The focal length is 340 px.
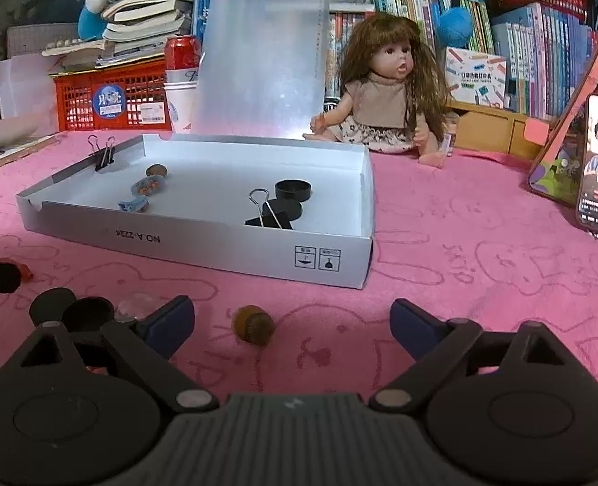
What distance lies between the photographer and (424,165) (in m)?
0.455

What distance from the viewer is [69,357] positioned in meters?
0.063

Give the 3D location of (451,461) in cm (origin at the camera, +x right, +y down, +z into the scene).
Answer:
(2.4, 3.5, 4.2)

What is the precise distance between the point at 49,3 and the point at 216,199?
82.6cm

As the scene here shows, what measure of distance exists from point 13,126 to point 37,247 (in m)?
0.473

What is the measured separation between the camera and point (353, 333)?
17.8 cm

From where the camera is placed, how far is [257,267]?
0.690 ft

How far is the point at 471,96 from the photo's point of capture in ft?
1.680

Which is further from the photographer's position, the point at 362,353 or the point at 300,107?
the point at 300,107

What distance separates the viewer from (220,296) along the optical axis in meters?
0.197

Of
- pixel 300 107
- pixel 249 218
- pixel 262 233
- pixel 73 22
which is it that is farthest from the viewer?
pixel 73 22

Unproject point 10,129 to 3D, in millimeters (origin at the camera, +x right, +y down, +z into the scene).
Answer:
(-564, -208, 458)

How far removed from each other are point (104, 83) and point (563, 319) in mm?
854

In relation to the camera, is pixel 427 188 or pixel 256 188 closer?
pixel 256 188

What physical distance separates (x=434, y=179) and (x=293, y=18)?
1.245 feet

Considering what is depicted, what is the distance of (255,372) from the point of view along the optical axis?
0.152 meters

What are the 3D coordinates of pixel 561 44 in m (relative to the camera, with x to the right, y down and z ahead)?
(0.520, -0.374, 0.432)

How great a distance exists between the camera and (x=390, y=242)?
26.5 cm

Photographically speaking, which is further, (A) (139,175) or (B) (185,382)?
(A) (139,175)

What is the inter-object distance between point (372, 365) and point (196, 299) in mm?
106

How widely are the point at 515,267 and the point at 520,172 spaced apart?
342 millimetres

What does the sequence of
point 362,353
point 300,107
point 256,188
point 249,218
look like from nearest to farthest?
point 362,353 < point 249,218 < point 256,188 < point 300,107

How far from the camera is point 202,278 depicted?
209 millimetres
